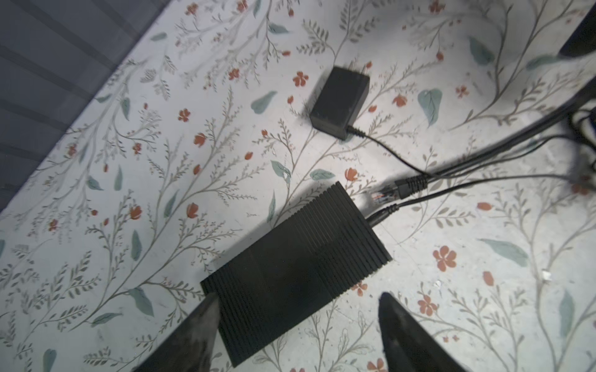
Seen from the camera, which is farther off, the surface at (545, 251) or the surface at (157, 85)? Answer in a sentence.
When the surface at (545, 251) and the surface at (157, 85) are compared by camera distance, the farther is the surface at (157, 85).

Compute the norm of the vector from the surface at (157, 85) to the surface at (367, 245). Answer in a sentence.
The straight-line distance between the surface at (157, 85) and the surface at (367, 245) is 30.3 cm.

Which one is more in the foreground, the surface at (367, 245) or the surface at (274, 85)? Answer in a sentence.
Of the surface at (367, 245) and the surface at (274, 85), the shallower in depth is the surface at (367, 245).

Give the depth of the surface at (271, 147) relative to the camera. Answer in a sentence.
In camera coordinates, the surface at (271, 147) has a depth of 21.3 cm.

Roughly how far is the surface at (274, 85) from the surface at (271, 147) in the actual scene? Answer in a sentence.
A string stretched from the surface at (274, 85) to the surface at (271, 147) would measure 6.6 cm.

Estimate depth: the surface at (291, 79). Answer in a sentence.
The camera sees the surface at (291, 79) at a depth of 22.3 cm.

